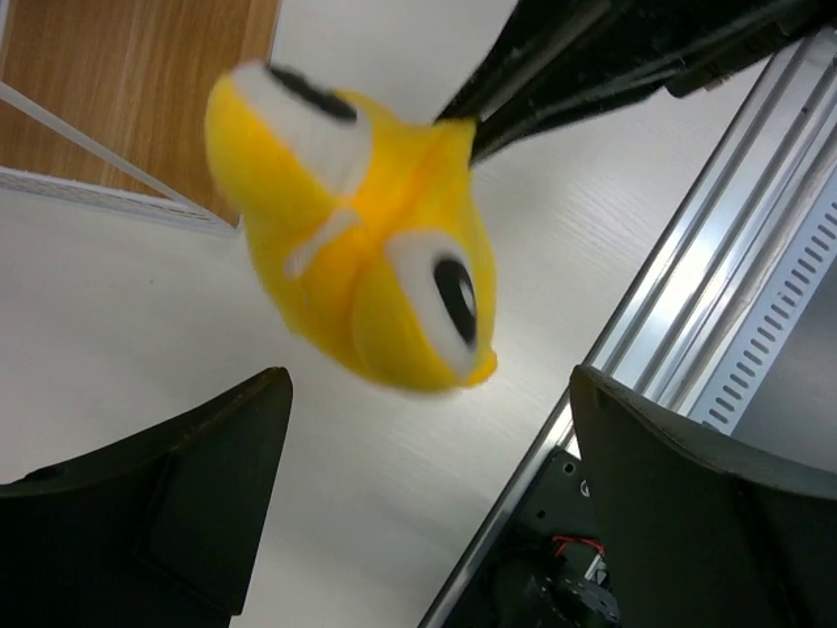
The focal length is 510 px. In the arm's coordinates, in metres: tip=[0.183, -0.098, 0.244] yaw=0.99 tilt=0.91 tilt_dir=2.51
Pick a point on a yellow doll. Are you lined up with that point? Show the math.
Yellow doll: at (370, 247)
Where the gripper would land, going straight down: (428, 380)
Gap right in the image: about -0.015 m
Gap up in the image: about 0.034 m
Image right, in the arm's axes = (cos(yaw), sin(yaw)) = (cos(0.99), sin(0.99)) = (0.549, 0.836)
Image up, in the arm's axes = (-sin(yaw), cos(yaw)) = (-0.836, 0.549)
Move = gap right * image right + gap up * image up = -0.015 * (0.549, 0.836) + 0.034 * (-0.836, 0.549) = (-0.037, 0.006) m
Target = tip + move = (0.183, -0.098) + (-0.037, 0.006) = (0.146, -0.092) m
Length of the move = sqrt((-0.037)^2 + 0.006^2) = 0.037 m
Lined up (within 0.02 m)? 0.037 >= 0.02, so no
